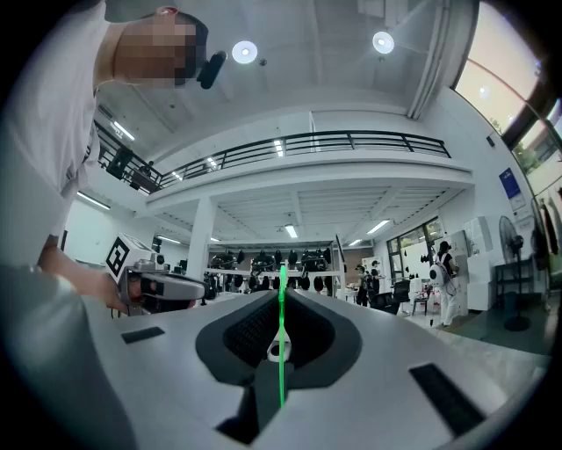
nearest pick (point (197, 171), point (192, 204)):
point (192, 204)
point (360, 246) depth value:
6.14 meters
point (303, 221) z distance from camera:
3.87 meters
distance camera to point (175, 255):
6.29 meters
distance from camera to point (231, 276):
2.38 meters
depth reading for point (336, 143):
2.26 meters
